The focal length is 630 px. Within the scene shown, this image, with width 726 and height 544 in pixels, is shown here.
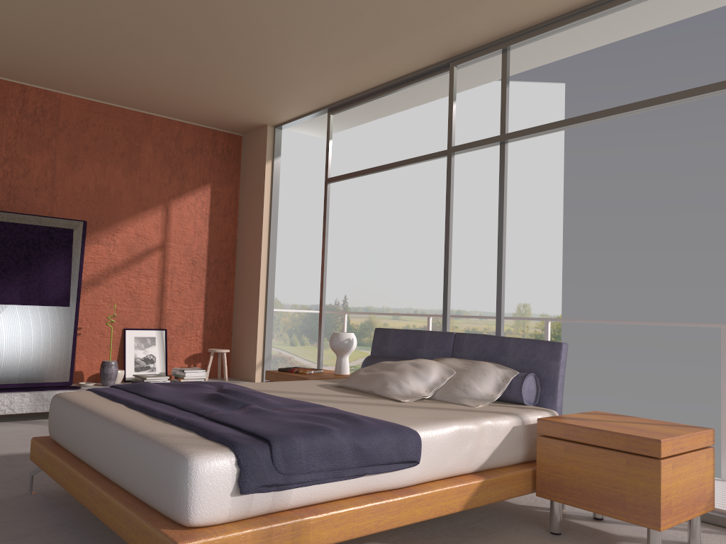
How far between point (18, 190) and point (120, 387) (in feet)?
11.0

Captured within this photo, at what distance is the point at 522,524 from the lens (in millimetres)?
3263

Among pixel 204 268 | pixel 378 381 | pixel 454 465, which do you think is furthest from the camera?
pixel 204 268

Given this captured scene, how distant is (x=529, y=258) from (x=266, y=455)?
22.8 m

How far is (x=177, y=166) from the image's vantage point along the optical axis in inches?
276

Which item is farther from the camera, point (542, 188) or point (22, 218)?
point (542, 188)

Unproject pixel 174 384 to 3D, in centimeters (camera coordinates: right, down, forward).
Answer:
(-113, 67, 375)

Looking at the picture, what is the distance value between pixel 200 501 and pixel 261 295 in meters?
4.92

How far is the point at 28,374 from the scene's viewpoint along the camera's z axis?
5.55 meters

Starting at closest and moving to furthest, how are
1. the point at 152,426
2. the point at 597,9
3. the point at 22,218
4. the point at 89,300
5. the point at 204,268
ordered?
the point at 152,426 → the point at 597,9 → the point at 22,218 → the point at 89,300 → the point at 204,268

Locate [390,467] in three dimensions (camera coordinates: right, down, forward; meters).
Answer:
(0.11, 0.82, 2.63)

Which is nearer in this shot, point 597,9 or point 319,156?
point 597,9

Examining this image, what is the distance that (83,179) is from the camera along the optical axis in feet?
20.9

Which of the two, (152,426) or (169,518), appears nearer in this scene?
(169,518)

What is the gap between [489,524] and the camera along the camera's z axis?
3.24 metres

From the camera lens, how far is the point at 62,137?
624 centimetres

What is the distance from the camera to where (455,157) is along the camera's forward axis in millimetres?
24281

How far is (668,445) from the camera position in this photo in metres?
2.75

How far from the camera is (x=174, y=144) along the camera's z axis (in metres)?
6.99

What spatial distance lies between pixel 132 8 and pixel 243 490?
367 cm

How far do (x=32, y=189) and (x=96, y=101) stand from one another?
3.70 feet

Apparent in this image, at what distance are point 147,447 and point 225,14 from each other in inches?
130

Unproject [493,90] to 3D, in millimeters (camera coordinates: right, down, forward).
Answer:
(5092, -7080, 24477)
